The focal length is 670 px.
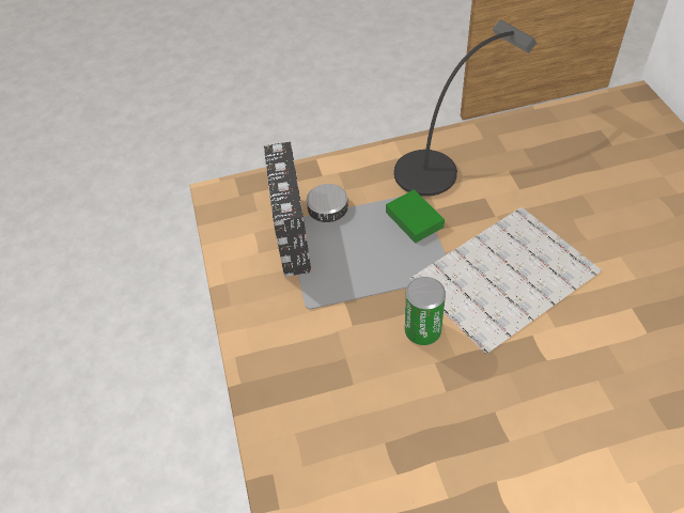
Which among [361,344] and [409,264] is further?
[409,264]

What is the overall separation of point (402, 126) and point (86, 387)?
164.0 centimetres

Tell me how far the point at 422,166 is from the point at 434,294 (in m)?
0.42

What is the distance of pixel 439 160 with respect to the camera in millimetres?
1457

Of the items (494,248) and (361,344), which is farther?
(494,248)

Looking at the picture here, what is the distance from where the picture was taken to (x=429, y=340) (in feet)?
3.87

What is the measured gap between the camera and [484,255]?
1.31 m

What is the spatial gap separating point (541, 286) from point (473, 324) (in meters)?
0.15

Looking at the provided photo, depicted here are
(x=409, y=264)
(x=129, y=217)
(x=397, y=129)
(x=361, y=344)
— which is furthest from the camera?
(x=397, y=129)

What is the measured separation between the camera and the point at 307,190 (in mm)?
1452

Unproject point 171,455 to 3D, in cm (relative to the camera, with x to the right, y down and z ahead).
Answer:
(-51.5, 60.2, 203.7)

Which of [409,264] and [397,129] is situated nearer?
[409,264]

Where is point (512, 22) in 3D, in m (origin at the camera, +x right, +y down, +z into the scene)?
(0.656, -0.899, 2.596)

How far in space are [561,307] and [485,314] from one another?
140 millimetres

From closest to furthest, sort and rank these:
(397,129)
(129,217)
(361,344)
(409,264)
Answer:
(361,344) → (409,264) → (129,217) → (397,129)

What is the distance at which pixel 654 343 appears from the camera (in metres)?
1.17

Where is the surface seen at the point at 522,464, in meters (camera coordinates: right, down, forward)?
(0.281, 0.325, 1.053)

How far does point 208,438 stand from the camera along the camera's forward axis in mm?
2064

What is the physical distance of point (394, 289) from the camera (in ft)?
4.18

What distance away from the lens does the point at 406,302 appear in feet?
3.71

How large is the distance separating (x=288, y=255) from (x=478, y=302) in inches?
14.28

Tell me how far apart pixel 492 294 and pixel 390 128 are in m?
1.77

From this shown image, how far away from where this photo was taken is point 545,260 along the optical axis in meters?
1.30
